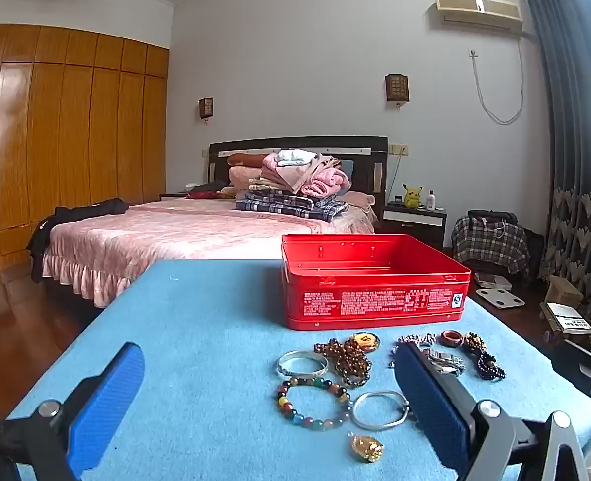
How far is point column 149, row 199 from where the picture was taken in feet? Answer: 12
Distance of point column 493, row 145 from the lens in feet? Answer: 7
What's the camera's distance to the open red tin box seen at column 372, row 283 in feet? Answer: 1
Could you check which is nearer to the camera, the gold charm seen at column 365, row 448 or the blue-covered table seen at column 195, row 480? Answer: blue-covered table
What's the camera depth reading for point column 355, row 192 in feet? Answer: 8
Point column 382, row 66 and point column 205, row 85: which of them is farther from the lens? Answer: point column 205, row 85
